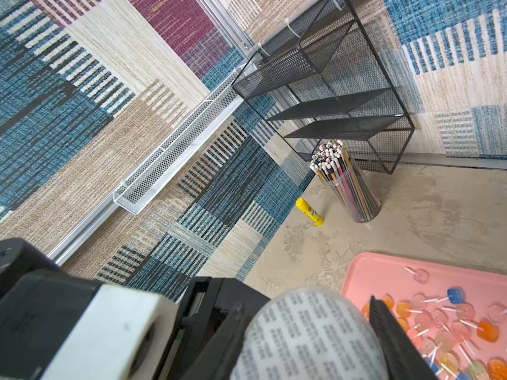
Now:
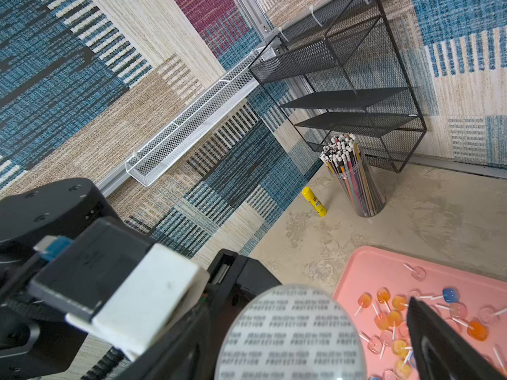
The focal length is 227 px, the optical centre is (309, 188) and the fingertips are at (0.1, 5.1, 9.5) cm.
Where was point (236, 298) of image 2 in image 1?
[217, 324]
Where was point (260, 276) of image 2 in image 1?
[241, 300]
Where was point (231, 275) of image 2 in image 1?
[207, 303]
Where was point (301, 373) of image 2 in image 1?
out of view
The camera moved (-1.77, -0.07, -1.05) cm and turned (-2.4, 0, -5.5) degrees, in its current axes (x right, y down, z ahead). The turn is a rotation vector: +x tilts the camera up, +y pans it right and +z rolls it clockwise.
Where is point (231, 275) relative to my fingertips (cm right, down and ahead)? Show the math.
In image 1: (207, 303)
Lens distortion: small
With the camera's turn undone = (207, 303) rotated by (2.4, 0, 5.5) degrees = (199, 281)
Disparity in x = 199 − 231 = -32 px
Pixels from centre = 199 − 309 = -110 px
Depth = (focal length × move right − pixels from centre × move ahead) / disparity = (227 × (-1.77) − (-110) × (-1.05)) / (-32) = (-401.79 − 115.5) / (-32) = -517.29 / (-32) = 16.2 cm
Right of the camera ≈ -5.6 cm
Down from the camera ≈ 5.8 cm
Offset = (right, down, depth) − fingertips = (-5.6, 5.8, 16.2) − (0.1, 5.1, 9.5) = (-5.7, 0.7, 6.7) cm
Between the fingers? no
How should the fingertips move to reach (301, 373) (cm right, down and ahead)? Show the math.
In image 1: out of view, so can't triangulate
Depth ≈ 7.5 cm
Right of the camera ≈ -0.3 cm
Down from the camera ≈ 5.7 cm
Offset = (right, down, depth) − fingertips = (-0.3, 5.7, 7.5) − (0.1, 5.1, 9.5) = (-0.4, 0.6, -2.0) cm
Between the fingers? yes
